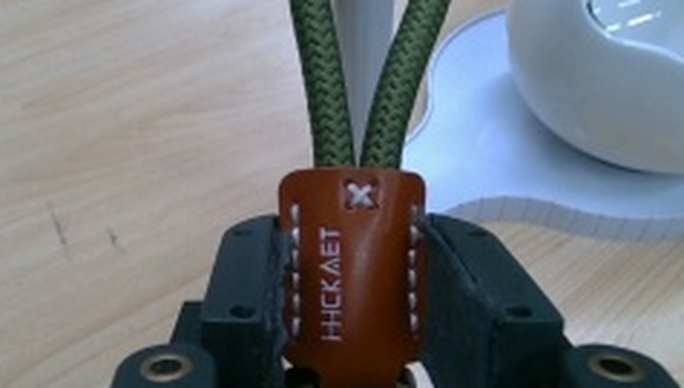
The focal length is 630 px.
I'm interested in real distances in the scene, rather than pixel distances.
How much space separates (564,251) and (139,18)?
288mm

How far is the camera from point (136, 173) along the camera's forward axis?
30.2 cm

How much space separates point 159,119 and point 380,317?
26.3 centimetres

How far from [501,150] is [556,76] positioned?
51mm

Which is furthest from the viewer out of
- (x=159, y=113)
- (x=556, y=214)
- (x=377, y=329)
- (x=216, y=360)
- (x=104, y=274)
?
(x=159, y=113)

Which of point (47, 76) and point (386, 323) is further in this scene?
point (47, 76)

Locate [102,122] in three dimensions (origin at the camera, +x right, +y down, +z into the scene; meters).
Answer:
(-0.128, -0.038, 0.326)

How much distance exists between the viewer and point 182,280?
0.26 m

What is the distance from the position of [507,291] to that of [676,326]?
0.21 meters

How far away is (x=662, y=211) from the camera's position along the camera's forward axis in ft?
0.91

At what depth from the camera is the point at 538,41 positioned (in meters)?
0.26

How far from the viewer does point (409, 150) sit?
29.9 cm

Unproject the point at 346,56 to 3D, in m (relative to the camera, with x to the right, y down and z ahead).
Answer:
(0.001, -0.043, 0.201)

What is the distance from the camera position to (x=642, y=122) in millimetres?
244

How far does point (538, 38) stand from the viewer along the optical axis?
26.0cm

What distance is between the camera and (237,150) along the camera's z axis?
1.031 feet

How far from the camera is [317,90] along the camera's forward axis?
0.10 meters

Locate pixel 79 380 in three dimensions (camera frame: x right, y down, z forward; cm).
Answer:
(-10.1, 7.2, 22.7)

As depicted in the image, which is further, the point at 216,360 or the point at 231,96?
the point at 231,96

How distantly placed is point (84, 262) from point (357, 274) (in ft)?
0.68

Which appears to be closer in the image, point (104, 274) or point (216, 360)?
point (216, 360)

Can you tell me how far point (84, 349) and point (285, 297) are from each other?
0.18 meters

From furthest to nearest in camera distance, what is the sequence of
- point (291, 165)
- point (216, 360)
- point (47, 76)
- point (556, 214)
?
1. point (47, 76)
2. point (291, 165)
3. point (556, 214)
4. point (216, 360)
